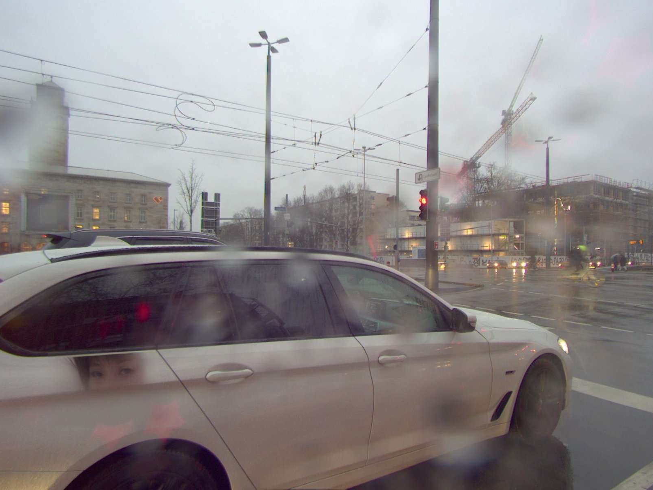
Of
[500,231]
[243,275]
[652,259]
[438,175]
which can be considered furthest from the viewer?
[500,231]

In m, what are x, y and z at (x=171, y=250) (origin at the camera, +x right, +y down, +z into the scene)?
(-0.80, 0.03, 2.03)

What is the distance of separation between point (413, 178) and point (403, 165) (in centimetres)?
63

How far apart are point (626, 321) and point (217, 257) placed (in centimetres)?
907

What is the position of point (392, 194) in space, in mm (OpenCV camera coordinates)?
(2591, -1948, 16147)

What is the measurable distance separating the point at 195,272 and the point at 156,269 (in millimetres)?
204

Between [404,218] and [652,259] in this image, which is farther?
[652,259]

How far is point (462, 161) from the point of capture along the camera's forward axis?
14.4 m

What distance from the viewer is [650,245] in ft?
205

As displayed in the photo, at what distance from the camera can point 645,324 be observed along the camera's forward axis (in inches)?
317

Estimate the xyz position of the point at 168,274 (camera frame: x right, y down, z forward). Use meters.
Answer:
(-0.81, 0.14, 2.01)

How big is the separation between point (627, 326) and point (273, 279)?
8398mm

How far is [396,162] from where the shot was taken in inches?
597

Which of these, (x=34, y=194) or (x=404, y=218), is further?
(x=34, y=194)

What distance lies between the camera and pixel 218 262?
2.12 metres

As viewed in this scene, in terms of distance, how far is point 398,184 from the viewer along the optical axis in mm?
15388

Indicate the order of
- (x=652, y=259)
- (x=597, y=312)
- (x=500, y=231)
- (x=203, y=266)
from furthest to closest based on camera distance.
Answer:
(x=500, y=231) → (x=652, y=259) → (x=597, y=312) → (x=203, y=266)

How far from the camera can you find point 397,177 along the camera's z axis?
15.3 meters

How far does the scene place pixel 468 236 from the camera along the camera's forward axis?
80.2m

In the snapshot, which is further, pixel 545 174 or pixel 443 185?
pixel 545 174

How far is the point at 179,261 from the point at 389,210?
551 inches

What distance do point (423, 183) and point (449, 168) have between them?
1.01m

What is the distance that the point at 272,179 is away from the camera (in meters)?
23.3
